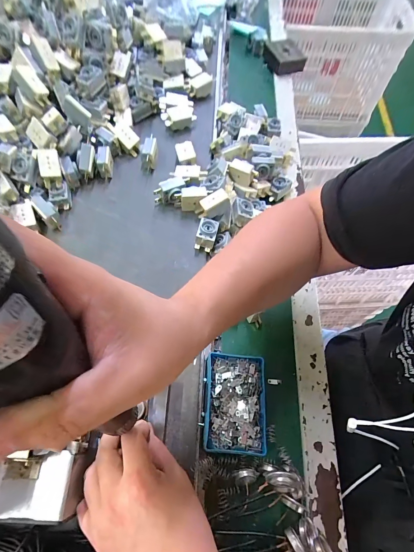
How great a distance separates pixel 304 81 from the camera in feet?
4.582

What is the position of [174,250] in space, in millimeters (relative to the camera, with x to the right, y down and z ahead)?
(-47, -26, 406)

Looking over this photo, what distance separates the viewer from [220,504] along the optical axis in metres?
0.254

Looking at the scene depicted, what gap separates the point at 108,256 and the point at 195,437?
0.897 ft

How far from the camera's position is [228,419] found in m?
0.300

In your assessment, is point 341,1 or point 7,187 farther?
point 341,1

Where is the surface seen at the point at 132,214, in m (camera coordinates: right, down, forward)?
(-0.114, -0.081, 0.438)

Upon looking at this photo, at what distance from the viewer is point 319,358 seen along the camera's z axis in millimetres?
366

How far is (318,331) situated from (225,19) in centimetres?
72.0

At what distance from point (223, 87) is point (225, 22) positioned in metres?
0.154

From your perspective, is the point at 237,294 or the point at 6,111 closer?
the point at 237,294

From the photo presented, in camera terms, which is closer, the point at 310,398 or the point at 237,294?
the point at 237,294

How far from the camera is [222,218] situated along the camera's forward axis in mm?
430

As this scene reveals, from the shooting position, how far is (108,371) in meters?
0.102

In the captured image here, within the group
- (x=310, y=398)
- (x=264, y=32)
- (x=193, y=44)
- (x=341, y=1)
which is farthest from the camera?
(x=341, y=1)

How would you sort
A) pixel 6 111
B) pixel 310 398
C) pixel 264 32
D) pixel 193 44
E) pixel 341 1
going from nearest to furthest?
pixel 310 398
pixel 6 111
pixel 193 44
pixel 264 32
pixel 341 1

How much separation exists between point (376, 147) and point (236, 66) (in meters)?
0.437

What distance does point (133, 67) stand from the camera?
0.569 meters

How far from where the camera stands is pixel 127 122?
519 millimetres

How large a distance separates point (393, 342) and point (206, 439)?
22.4cm

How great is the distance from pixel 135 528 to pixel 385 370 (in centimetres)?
27.9

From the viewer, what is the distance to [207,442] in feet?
0.903

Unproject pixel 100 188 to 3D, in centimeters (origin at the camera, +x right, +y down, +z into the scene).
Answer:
(-16.9, -12.3, 46.4)
